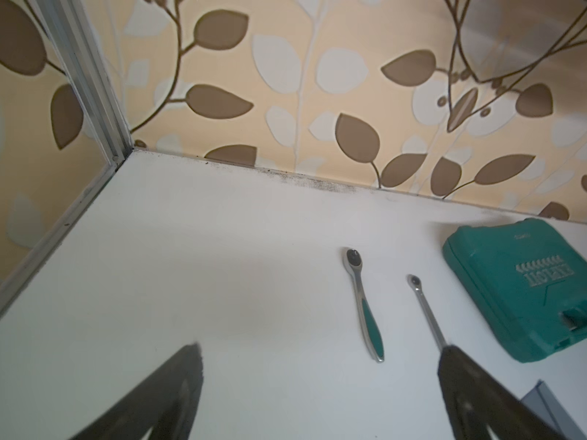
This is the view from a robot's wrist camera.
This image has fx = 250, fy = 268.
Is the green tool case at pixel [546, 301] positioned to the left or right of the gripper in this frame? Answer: right
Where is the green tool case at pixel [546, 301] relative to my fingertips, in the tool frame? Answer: 32.5cm to the right, 17.1cm down, 20.3cm forward
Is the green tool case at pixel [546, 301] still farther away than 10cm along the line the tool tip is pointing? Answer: yes
